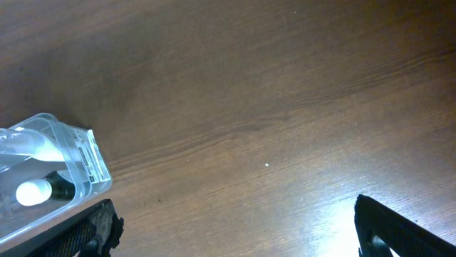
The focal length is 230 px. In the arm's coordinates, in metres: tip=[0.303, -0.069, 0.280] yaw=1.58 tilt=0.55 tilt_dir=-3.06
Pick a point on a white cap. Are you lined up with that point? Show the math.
White cap: at (33, 191)
Where the gripper would land: (234, 170)
Gap right in the picture ≈ -0.245 m
Gap up in the picture ≈ -0.022 m
Picture right, in the arm's axes = (cos(yaw), sin(yaw)) = (cos(1.58), sin(1.58)) = (-0.009, 1.000)
Picture up, in the arm's axes = (-sin(yaw), cos(yaw)) = (-1.000, -0.009)
Move = gap right × picture right + gap up × picture up = -0.245 × (-0.009, 1.000) + (-0.022) × (-1.000, -0.009) = (0.024, -0.245) m
New position = tip + move = (0.303, -0.069) + (0.024, -0.245) = (0.327, -0.314) m
Distance to move = √(0.024² + (-0.245)²) = 0.246 m
Lined up (within 0.02 m)? 0.246 ≥ 0.02, so no
